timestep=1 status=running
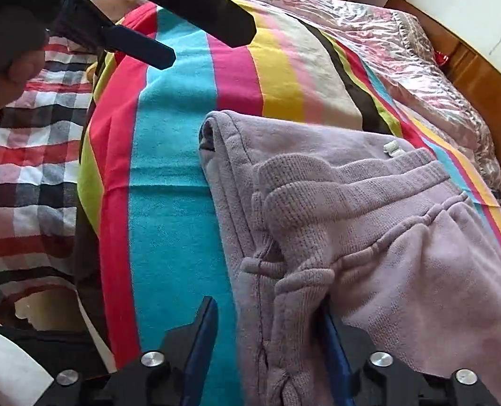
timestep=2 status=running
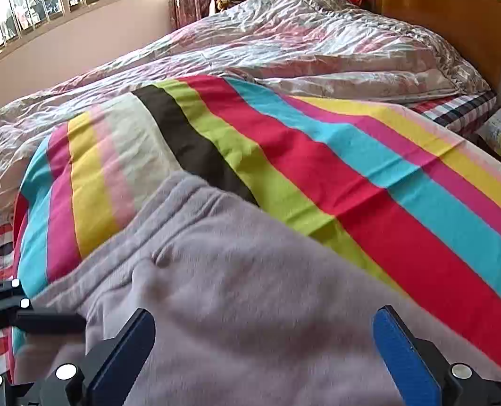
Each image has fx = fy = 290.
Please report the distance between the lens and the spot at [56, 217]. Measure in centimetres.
28.6 centimetres.

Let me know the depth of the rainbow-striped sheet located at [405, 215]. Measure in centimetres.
24.0 centimetres.

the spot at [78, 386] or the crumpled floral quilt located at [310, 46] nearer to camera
The spot at [78, 386].

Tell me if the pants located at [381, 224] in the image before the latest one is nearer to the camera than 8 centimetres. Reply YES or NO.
NO.

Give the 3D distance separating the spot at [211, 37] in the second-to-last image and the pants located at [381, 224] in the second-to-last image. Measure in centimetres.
30.4 centimetres.

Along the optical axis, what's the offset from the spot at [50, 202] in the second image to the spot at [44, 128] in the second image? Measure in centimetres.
35.2 centimetres.

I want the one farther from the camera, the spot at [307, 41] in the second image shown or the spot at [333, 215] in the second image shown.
The spot at [307, 41] in the second image shown.

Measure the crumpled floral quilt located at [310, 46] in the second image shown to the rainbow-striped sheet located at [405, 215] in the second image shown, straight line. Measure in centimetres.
114.2 centimetres.

